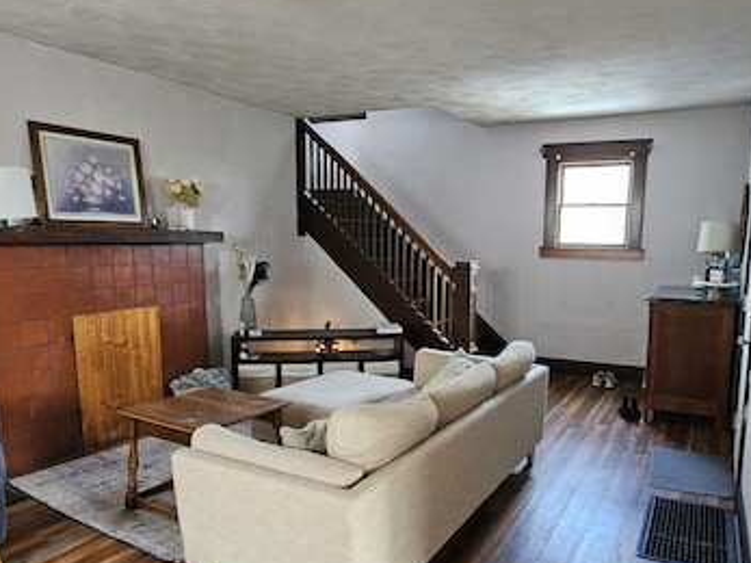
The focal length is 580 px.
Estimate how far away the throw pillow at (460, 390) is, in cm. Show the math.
Edges: (432, 402), (496, 373)
True span ≈ 30.8 cm
Span in the image = √((496 − 432)² + (402 − 373)²) = 70 px
Distance = focal length × true span ÷ span in the image = 580 × 30.8 ÷ 70 = 255.2 cm
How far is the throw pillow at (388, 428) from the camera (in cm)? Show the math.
Edges: (325, 443), (437, 425)
True span ≈ 39.2 cm
Span in the image = √((437 − 325)² + (443 − 425)²) = 113 px
Distance = focal length × true span ÷ span in the image = 580 × 39.2 ÷ 113 = 201.2 cm
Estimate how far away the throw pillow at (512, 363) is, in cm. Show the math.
Edges: (494, 389), (536, 354)
True span ≈ 28.7 cm
Span in the image = √((536 − 494)² + (389 − 354)²) = 55 px
Distance = focal length × true span ÷ span in the image = 580 × 28.7 ÷ 55 = 302.7 cm
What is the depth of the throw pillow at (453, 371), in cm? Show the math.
Edges: (423, 391), (473, 355)
True span ≈ 32.3 cm
Span in the image = √((473 − 423)² + (391 − 355)²) = 62 px
Distance = focal length × true span ÷ span in the image = 580 × 32.3 ÷ 62 = 302.2 cm
